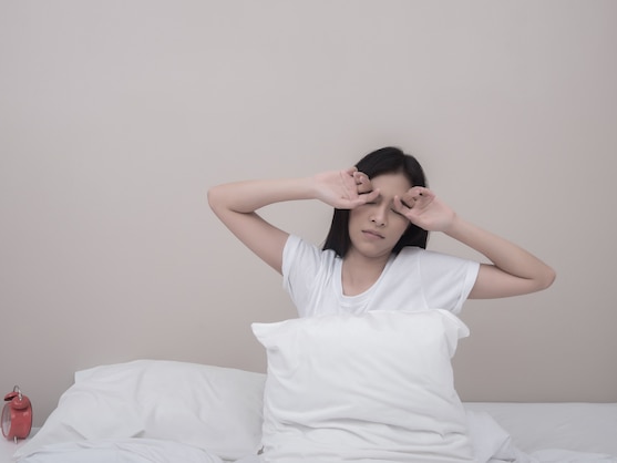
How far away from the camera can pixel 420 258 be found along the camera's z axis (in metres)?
1.74

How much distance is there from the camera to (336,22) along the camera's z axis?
2.36m

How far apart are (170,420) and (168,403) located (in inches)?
2.3

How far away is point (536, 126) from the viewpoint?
244cm

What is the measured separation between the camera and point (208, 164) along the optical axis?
235 cm

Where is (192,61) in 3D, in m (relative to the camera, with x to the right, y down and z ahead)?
(-0.39, -0.56, 2.32)

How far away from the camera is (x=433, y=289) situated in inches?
67.3

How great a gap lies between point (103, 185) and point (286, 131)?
63cm

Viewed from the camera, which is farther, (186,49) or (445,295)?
(186,49)

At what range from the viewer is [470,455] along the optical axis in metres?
1.42

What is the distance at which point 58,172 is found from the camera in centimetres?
231

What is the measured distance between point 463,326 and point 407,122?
1035mm

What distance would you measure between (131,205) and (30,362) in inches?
24.8

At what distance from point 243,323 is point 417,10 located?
4.00 feet

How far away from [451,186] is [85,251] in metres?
1.26

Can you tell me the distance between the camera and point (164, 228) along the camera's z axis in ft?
7.72

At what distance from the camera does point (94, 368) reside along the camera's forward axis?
2.21 m

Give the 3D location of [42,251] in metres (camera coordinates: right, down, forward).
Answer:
(-0.88, 0.07, 2.33)

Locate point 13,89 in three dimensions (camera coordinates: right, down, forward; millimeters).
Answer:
(-959, -463, 2281)

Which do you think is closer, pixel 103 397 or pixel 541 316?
pixel 103 397

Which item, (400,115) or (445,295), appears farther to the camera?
(400,115)
